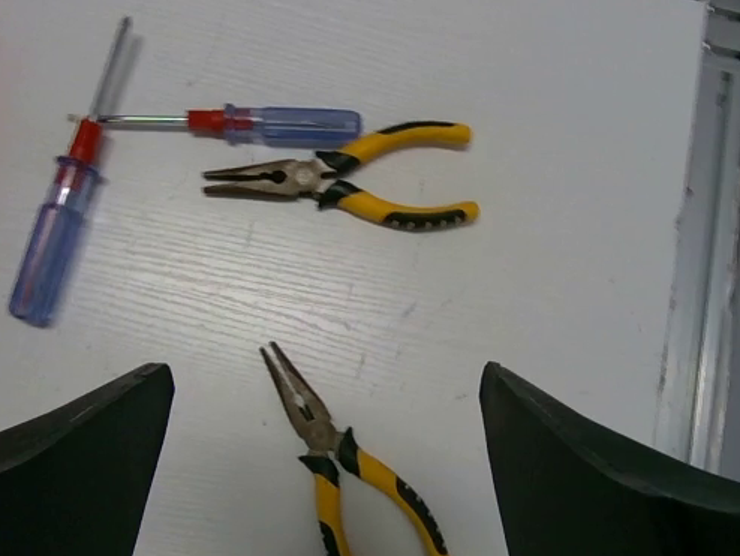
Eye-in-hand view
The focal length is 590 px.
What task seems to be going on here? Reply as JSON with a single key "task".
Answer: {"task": "picking up or sorting hand tools"}
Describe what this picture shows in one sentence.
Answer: Two screwdrivers with clear blue and red handles and two pairs of yellow and black needle-nose pliers lie on a white surface, with dark gripper fingers at the bottom corners.
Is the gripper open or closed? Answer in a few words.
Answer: It is open.
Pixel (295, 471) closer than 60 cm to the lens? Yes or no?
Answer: yes
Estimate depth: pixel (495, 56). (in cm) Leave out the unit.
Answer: 39.4
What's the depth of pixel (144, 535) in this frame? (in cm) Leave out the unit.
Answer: 31.6
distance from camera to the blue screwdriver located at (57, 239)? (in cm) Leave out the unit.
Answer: 32.6
